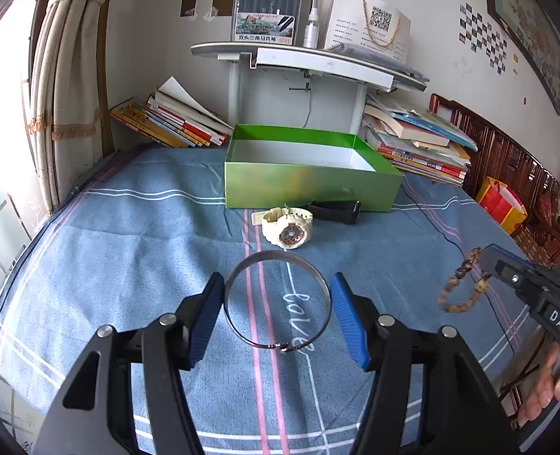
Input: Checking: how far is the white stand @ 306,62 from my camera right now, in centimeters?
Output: Its depth is about 28.8 centimeters.
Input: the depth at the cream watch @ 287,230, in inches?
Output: The depth is 10.2 inches.
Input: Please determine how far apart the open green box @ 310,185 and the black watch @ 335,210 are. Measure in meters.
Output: It's about 0.050 meters.
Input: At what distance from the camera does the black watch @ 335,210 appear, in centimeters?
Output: Its depth is about 31.0 centimeters.
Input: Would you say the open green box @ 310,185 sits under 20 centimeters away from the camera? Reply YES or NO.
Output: NO
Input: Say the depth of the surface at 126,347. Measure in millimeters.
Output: That's 62 millimeters.
